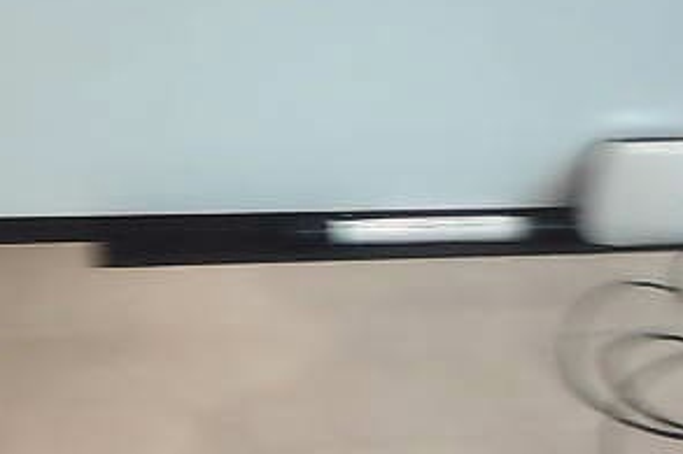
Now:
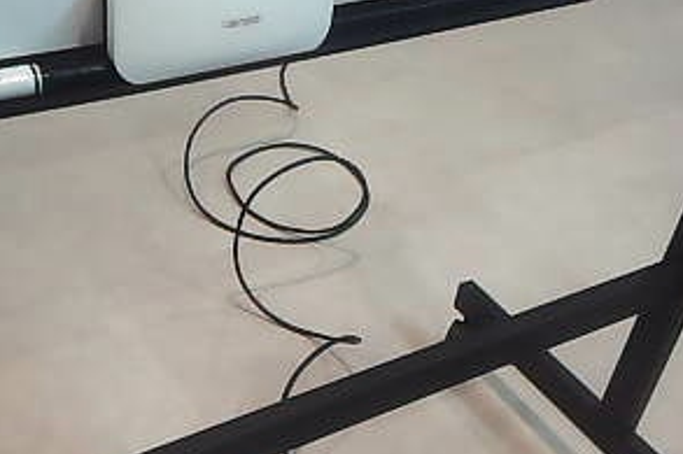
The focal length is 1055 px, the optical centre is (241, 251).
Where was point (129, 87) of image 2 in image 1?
[586, 247]
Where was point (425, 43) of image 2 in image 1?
out of view
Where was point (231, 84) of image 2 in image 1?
[619, 268]
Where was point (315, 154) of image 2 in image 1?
out of view
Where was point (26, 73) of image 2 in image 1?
[504, 223]
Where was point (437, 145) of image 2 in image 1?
out of view
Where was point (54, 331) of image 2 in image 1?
out of view
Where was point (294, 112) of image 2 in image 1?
out of view
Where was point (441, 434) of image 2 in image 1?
out of view
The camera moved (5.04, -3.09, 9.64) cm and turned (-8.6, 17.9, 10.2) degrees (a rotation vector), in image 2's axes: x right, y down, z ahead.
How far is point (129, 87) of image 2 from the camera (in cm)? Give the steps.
Same point in image 1: (586, 247)
Lens distortion: small
With the camera's turn undone = (586, 247) rotated by (8.6, -17.9, -10.2) degrees = (229, 61)
Parallax in x = 229 - 129 = 100 px
Pixels from centre = 229 - 241 = -12 px
Depth = (focal length · move right - pixels from centre · move ahead) / parallax = (1055 · 5.04 - (-12) · 9.64) / 100 = (5317.2 - (-115.68)) / 100 = 5432.88 / 100 = 54.3 cm
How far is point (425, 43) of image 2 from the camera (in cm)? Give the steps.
Same point in image 1: out of view, so can't triangulate
Estimated depth ≈ 210.8 cm
